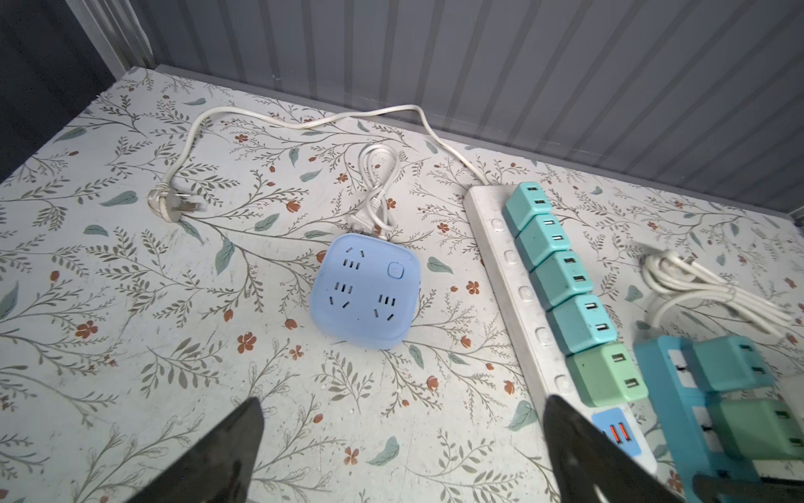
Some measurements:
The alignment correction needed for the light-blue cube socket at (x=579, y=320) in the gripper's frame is 158 millimetres to the right and 75 millimetres down.
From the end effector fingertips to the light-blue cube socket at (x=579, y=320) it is 221 millimetres.
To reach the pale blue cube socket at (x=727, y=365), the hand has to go right.
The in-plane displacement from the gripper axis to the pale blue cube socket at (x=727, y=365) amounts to 297 millimetres to the right and 113 millimetres down.
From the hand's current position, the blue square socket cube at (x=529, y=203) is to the right.
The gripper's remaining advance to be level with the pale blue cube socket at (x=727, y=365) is 120 millimetres.
